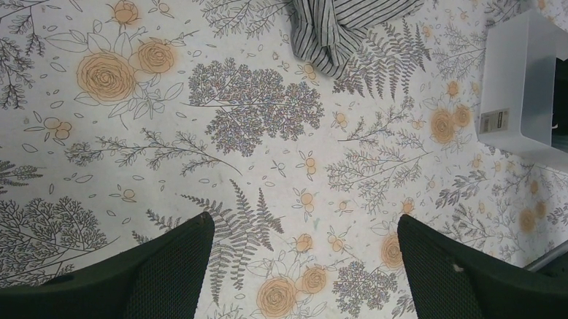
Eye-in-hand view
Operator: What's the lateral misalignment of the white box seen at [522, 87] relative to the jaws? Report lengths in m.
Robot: 0.26 meters to the right
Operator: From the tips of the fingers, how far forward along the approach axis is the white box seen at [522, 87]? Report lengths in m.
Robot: Approximately 0.25 meters
